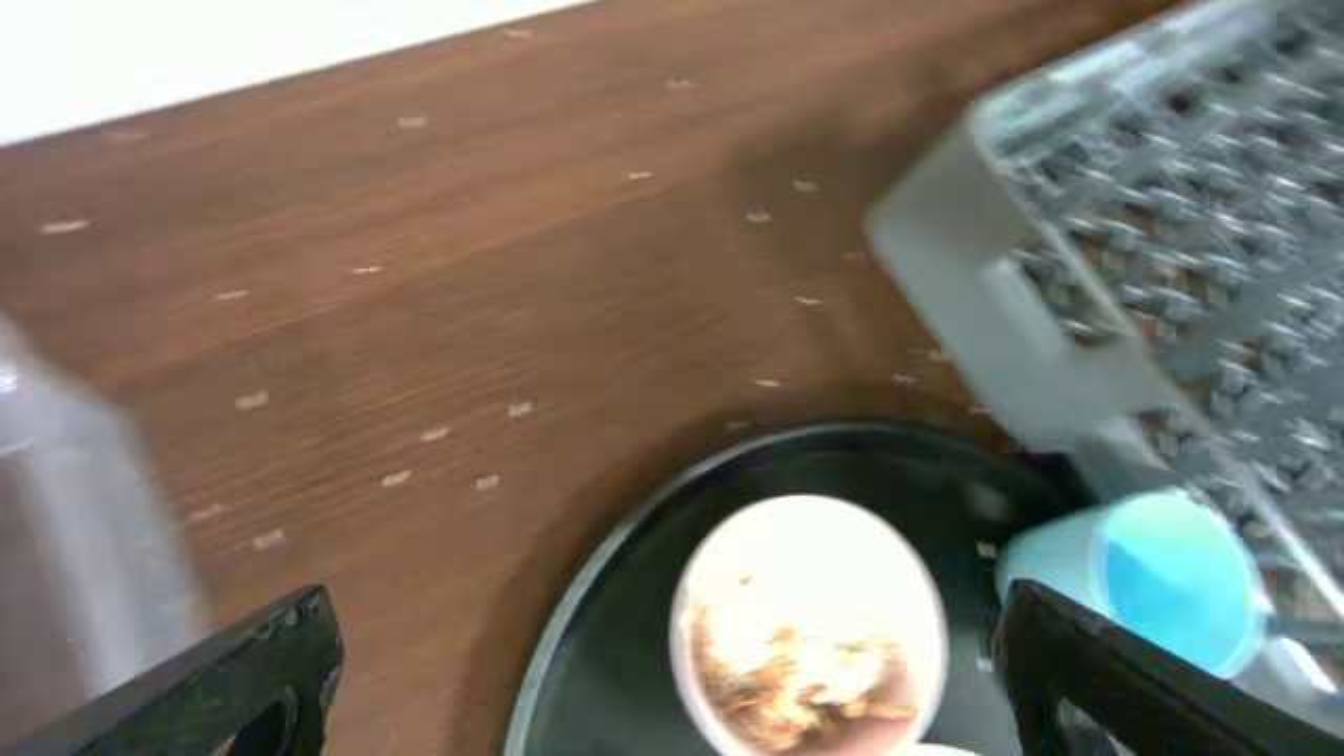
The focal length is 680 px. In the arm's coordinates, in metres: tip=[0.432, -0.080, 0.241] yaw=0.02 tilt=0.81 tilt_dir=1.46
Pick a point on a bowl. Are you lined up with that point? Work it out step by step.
Bowl: at (809, 633)
Where the gripper would land, going straight down: (596, 622)
Gap right in the image: about 0.098 m
Gap up in the image: about -0.004 m
Image right, in the arm's axes = (cos(yaw), sin(yaw)) = (cos(0.02), sin(0.02)) = (1.000, 0.020)
Image up, in the arm's axes = (-sin(yaw), cos(yaw)) = (-0.020, 1.000)
Move = gap right * image right + gap up * image up = 0.098 * (1.000, 0.020) + (-0.004) * (-0.020, 1.000) = (0.098, -0.002) m
Goal = tip + move = (0.432, -0.080) + (0.098, -0.002) = (0.530, -0.082) m
Distance to move = sqrt(0.098^2 + (-0.002)^2) = 0.098 m
Lined up (within 0.02 m)? 0.098 >= 0.02, so no
